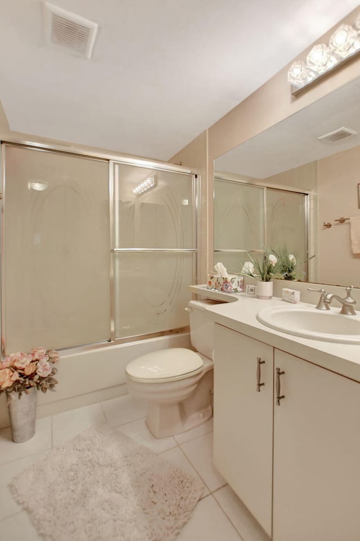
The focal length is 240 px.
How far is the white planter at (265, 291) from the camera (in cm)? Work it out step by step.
Edge pixels: (264, 281), (264, 299)
True span ≈ 10.5 cm
Apparent span = 299 − 281 = 18 px
Distance = focal length × true span ÷ apparent span = 240 × 10.5 ÷ 18 = 140.0 cm
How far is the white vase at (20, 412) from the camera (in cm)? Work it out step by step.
Edge pixels: (23, 392), (23, 442)
True span ≈ 29.3 cm
Apparent span = 442 − 392 = 50 px
Distance = focal length × true span ÷ apparent span = 240 × 29.3 ÷ 50 = 140.6 cm
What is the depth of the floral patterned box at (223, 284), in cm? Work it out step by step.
Edge pixels: (207, 284), (243, 284)
True span ≈ 24.8 cm
Apparent span = 243 − 207 = 36 px
Distance = focal length × true span ÷ apparent span = 240 × 24.8 ÷ 36 = 165.3 cm
